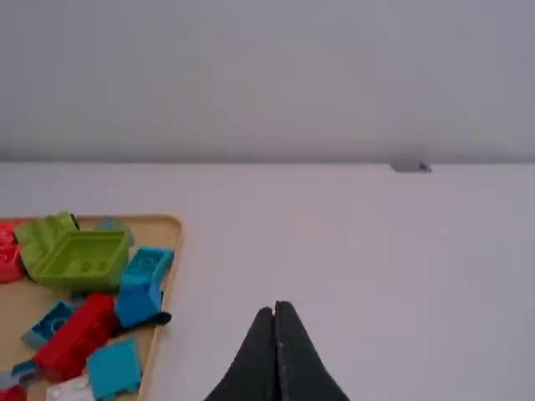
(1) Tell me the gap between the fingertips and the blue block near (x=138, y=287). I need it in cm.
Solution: roughly 24.3 centimetres
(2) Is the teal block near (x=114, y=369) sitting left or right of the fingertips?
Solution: Left, no doubt.
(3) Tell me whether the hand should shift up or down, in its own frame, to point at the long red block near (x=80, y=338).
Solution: Shift down.
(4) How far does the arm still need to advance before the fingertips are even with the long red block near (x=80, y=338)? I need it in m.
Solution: About 0.110 metres, forward only.
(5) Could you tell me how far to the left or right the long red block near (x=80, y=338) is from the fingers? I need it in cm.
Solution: About 15.2 centimetres to the left.
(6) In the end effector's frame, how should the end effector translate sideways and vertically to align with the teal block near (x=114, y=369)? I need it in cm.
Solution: Move the gripper 11.9 centimetres to the left and 14.2 centimetres down.
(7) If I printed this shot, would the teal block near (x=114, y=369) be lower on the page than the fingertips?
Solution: Yes.
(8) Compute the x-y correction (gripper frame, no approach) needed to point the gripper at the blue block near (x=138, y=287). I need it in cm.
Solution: To line the gripper up with the blue block near (x=138, y=287) in its own frame, it should move 12.6 centimetres to the left and 12.8 centimetres down.
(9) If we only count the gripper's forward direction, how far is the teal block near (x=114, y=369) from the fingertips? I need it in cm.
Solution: The teal block near (x=114, y=369): 9.0 centimetres.
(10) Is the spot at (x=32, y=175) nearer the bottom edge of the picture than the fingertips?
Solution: No.
